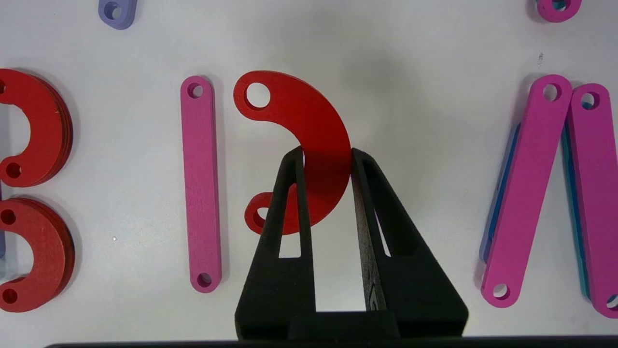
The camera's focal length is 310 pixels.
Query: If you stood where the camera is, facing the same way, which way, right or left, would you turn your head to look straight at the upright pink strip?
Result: Left
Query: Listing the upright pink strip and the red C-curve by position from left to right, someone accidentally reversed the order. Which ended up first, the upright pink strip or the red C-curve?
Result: The red C-curve
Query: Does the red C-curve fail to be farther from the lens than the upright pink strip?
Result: Yes
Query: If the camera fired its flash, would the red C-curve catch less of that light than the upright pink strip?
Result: No
